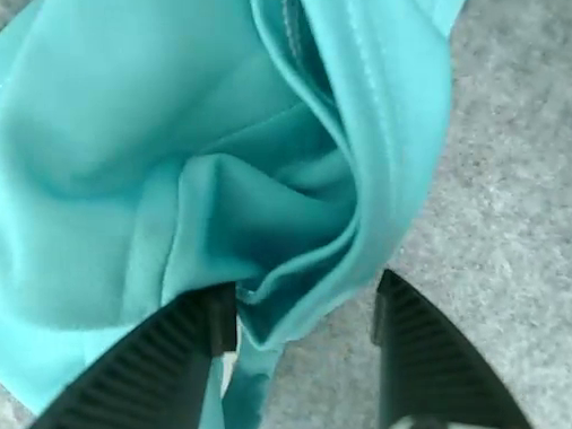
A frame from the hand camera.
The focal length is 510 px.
<question>Range to the teal shirt at (189, 155)? In millimeters, please.</question>
<answer>136 mm</answer>
<question>What's the distance to pixel (481, 331) from the camera position? In millimeters, please.</question>
<answer>171 mm</answer>
<question>Tell me how far into the scene pixel (418, 257) sits, measured from the camera. In millimeters, please.</question>
<answer>164 mm</answer>
<question>Range to pixel (204, 88)? In millimeters, please.</question>
<answer>128 mm</answer>
<question>Where along the depth axis is pixel (522, 22), counting from the camera? In millimeters, please.</question>
<answer>142 mm</answer>
<question>Need depth of pixel (507, 191) from the camera. In millimeters, please.</question>
<answer>157 mm</answer>
<question>Find the distance between pixel (5, 82) and the camera. In millimeters, please.</question>
<answer>143 mm</answer>
<question>Roughly how far is pixel (481, 331) from pixel (507, 191) in the actual scene? In millimeters, please.</question>
<answer>47 mm</answer>
